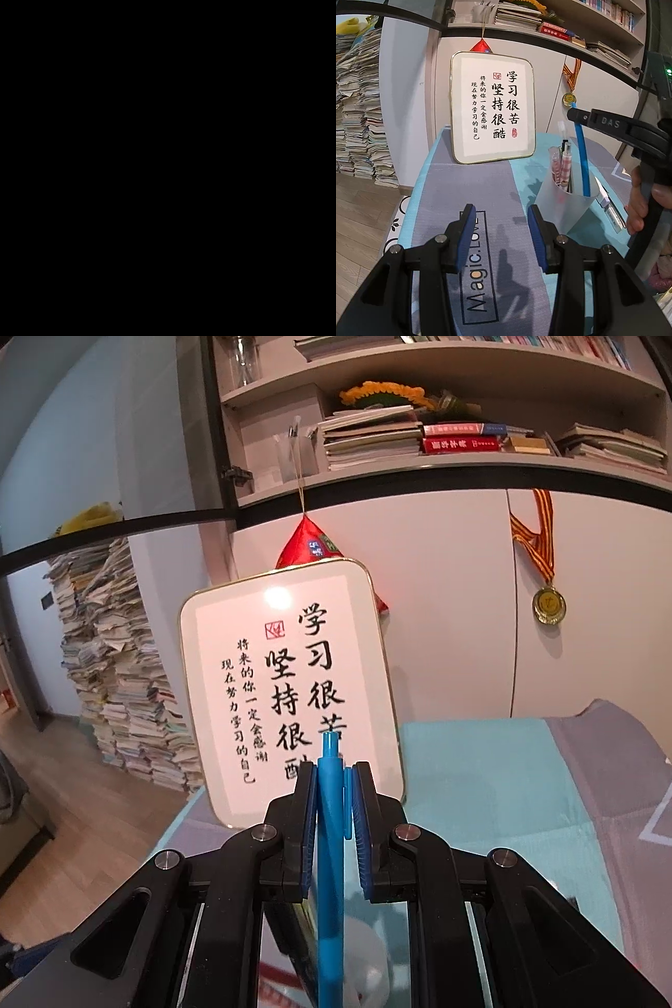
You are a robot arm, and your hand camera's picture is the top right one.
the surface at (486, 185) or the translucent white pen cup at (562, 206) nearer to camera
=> The nearer one is the translucent white pen cup at (562, 206).
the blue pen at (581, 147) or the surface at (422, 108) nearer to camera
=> The nearer one is the blue pen at (581, 147).
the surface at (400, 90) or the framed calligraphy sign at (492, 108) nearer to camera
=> The nearer one is the framed calligraphy sign at (492, 108).
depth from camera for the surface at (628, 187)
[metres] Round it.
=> Close to 0.35 metres.
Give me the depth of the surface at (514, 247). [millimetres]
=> Depth: 195 millimetres.
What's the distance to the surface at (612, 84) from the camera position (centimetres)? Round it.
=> 57 centimetres.
